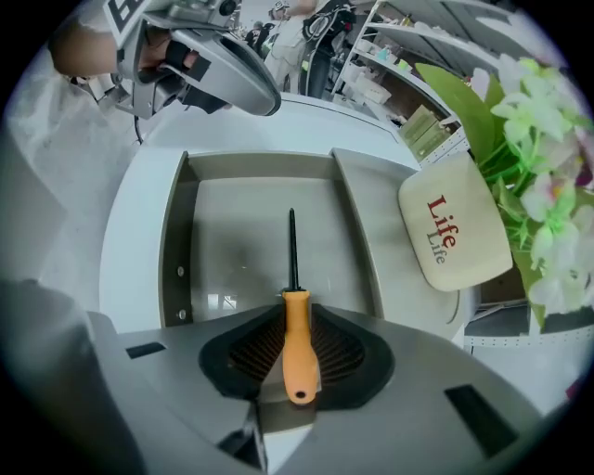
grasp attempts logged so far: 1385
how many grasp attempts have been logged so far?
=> 1385 grasp attempts
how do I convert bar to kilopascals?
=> Multiply the value in bar by 100 to get kilopascals.
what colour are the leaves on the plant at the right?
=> Green
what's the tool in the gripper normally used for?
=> Turning screws
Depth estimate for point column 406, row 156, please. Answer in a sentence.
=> Judging by eye, point column 406, row 156 is 281 mm from the camera.
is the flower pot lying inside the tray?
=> No, it's beside it
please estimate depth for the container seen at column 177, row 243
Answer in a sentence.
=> The photo places the container seen at column 177, row 243 at a depth of 86 mm.
